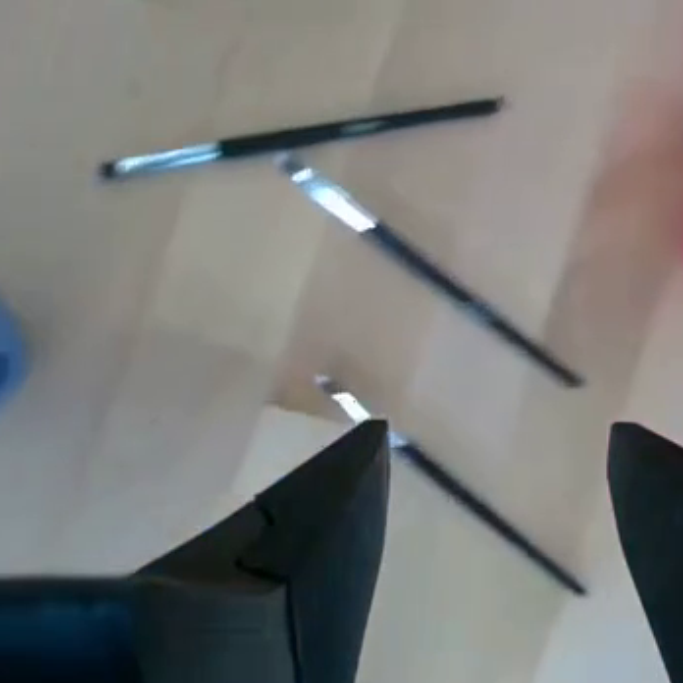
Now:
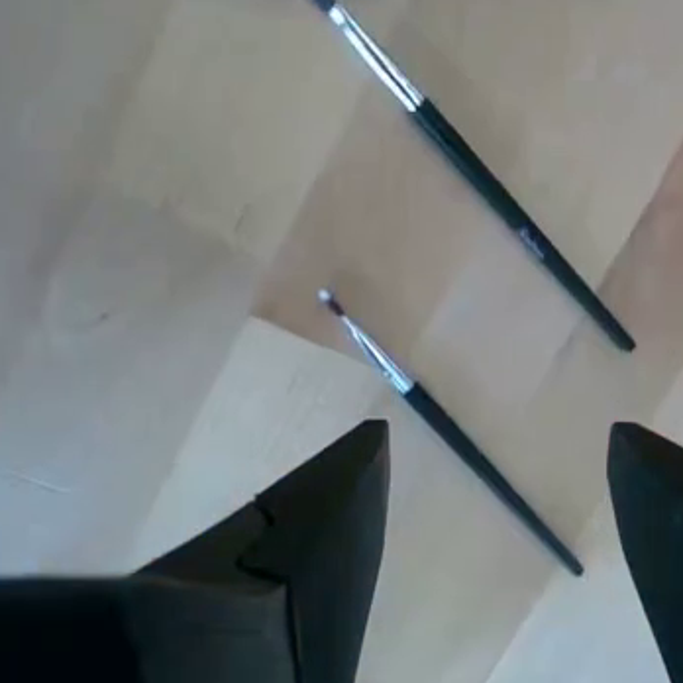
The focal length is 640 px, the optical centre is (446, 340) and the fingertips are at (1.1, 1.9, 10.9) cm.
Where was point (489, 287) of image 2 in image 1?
[451, 351]
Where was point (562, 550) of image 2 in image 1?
[562, 574]
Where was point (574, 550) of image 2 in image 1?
[573, 573]
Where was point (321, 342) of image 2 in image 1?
[325, 417]
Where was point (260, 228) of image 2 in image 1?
[264, 335]
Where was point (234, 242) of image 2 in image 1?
[247, 349]
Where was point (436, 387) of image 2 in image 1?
[423, 440]
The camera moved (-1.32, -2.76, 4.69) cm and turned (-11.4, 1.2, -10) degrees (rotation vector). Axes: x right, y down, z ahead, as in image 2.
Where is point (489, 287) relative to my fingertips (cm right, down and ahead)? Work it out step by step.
Same point in image 1: (451, 351)
Lens distortion: small
Corrected for the turn = (451, 351) rotated by (11.4, -1.2, 10) degrees = (447, 223)
Disparity in y = 223 - 287 = -64 px
Pixels from centre = 223 - 340 = -117 px
Depth = (focal length × move down - pixels from centre × move ahead) / disparity = (640 × (-2.76) - (-117) × 4.69) / (-64) = (-1766.4 - (-548.73)) / (-64) = -1217.67 / (-64) = 19.0 cm
Right of the camera = (x - centre x) × depth / focal length = (489 - 446) × 19.0 / 640 = 1.3 cm
Down from the camera = (y - centre y) × depth / focal length = (287 - 340) × 19.0 / 640 = -1.6 cm
Offset = (right, down, depth) - fingertips = (1.3, -1.6, 19.0) - (1.1, 1.9, 10.9) = (0.2, -3.5, 8.1) cm
Is that point where the fingertips would close? no
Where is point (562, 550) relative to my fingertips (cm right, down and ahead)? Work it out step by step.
Same point in image 1: (562, 574)
Lens distortion: small
Corrected for the turn = (562, 574) rotated by (11.4, -1.2, 10) degrees = (513, 452)
Disparity in y = 452 - 550 = -98 px
Pixels from centre = 452 - 340 = 112 px
Depth = (focal length × move down - pixels from centre × move ahead) / disparity = (640 × (-2.76) - 112 × 4.69) / (-98) = (-1766.4 - 525.28) / (-98) = -2291.68 / (-98) = 23.4 cm
Right of the camera = (x - centre x) × depth / focal length = (562 - 446) × 23.4 / 640 = 4.2 cm
Down from the camera = (y - centre y) × depth / focal length = (550 - 340) × 23.4 / 640 = 7.7 cm
Offset = (right, down, depth) - fingertips = (4.2, 7.7, 23.4) - (1.1, 1.9, 10.9) = (3.1, 5.8, 12.5) cm
Is that point where the fingertips would close? no
